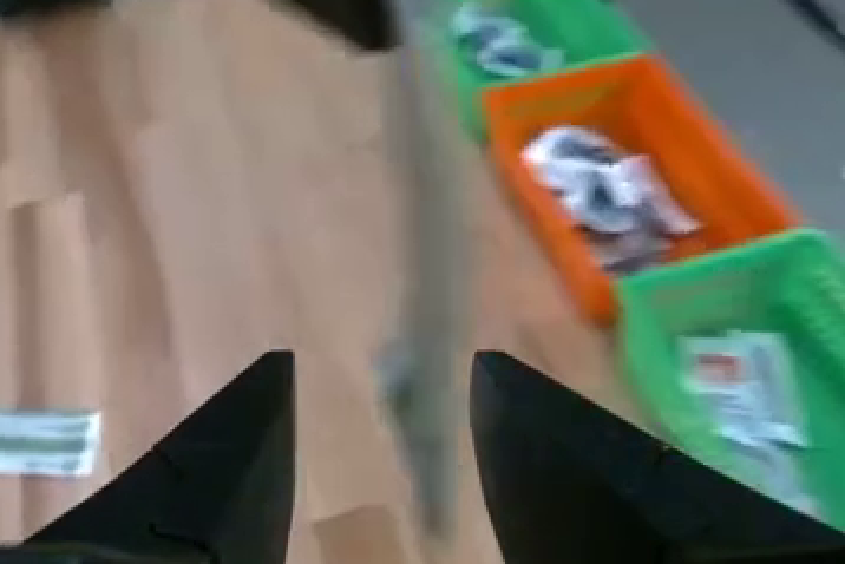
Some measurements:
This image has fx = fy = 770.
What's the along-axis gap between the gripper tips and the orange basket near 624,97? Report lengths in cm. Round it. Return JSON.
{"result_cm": 38}
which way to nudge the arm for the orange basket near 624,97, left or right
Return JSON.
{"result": "right"}
